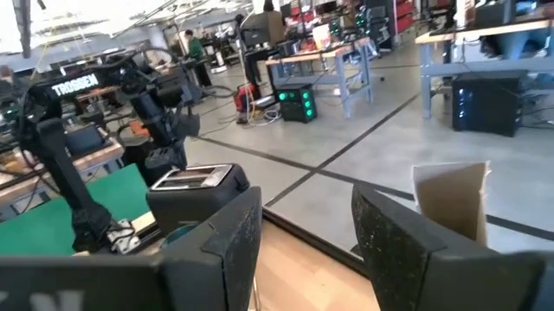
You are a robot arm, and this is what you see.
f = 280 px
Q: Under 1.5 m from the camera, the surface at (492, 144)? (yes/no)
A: no
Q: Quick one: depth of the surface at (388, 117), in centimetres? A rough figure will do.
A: approximately 322 cm
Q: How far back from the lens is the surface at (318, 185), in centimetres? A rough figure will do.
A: approximately 238 cm
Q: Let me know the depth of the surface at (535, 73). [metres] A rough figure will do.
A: approximately 2.03 m
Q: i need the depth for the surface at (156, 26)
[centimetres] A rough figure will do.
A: approximately 476 cm
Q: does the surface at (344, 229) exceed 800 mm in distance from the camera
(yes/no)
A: yes
